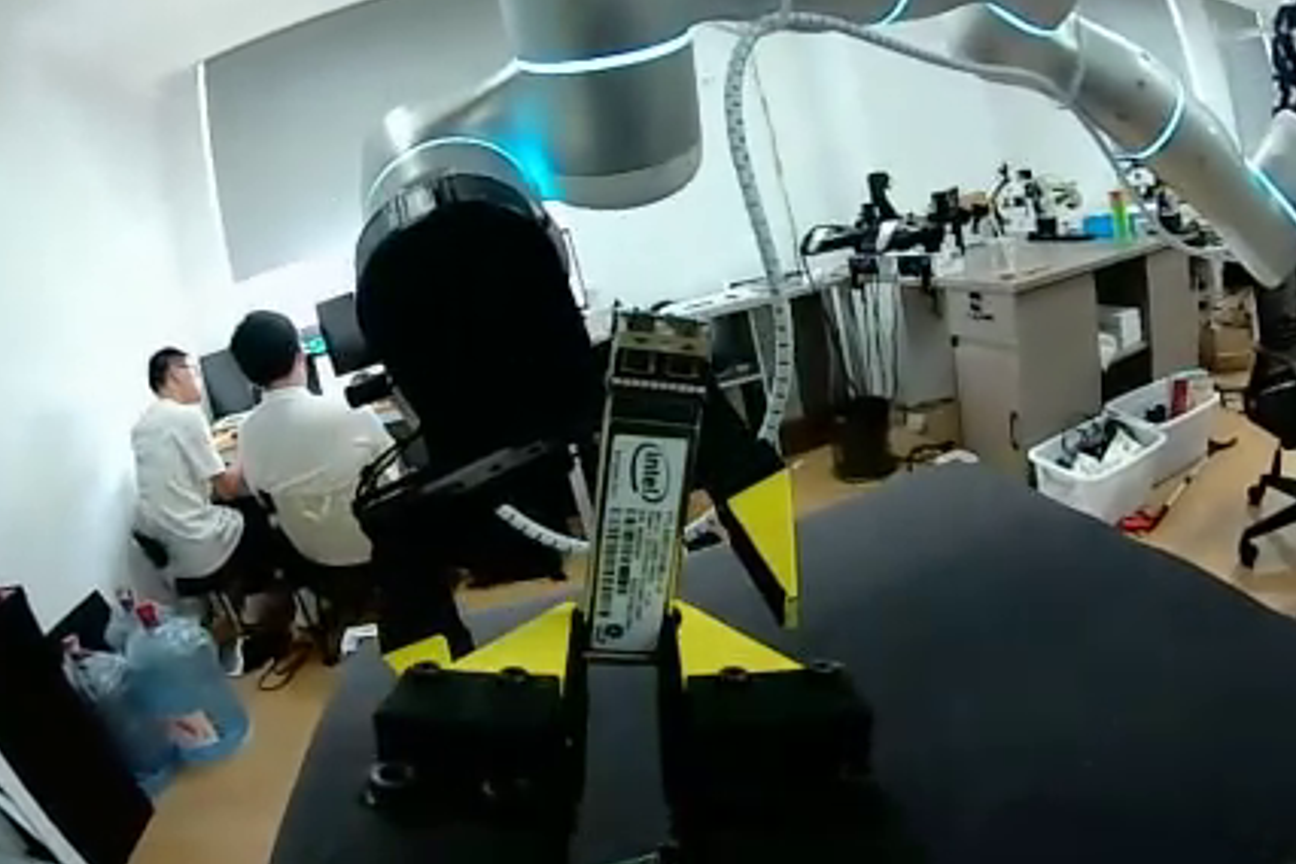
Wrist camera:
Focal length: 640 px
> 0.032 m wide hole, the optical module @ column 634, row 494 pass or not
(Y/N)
Y
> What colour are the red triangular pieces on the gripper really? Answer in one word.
Yellow
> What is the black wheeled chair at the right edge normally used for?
It is normally used for sitting on, such as at a desk.
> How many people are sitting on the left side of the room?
Two people
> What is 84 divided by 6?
84 divided by 6 is 14.
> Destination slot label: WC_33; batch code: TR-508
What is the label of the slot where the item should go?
The item should go in the slot labelled WC_33.
